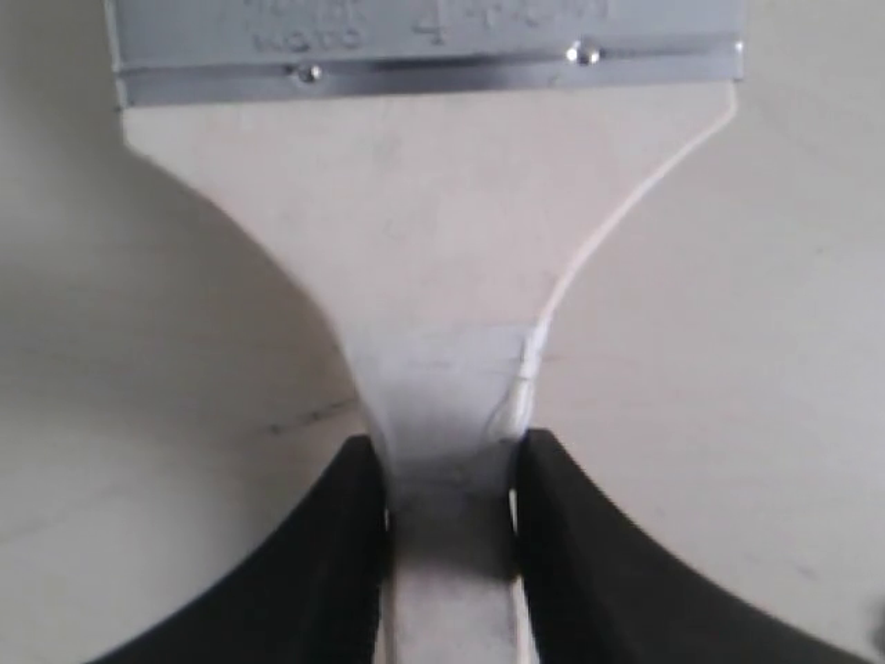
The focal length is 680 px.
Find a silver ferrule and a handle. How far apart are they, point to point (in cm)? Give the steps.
Silver ferrule: pixel (430, 57), depth ~ 9.7 cm
Handle: pixel (443, 347), depth ~ 10.5 cm
Offset across the image ~ 4.2 cm
Depth offset = 10.5 - 9.7 = 0.8 cm
Total distance = sqrt(offset across the image**2 + depth offset**2) = sqrt(4.2**2 + 0.8**2) = 4.3 cm
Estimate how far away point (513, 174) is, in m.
0.100
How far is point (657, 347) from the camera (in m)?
0.143
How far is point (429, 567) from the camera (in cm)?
10.9
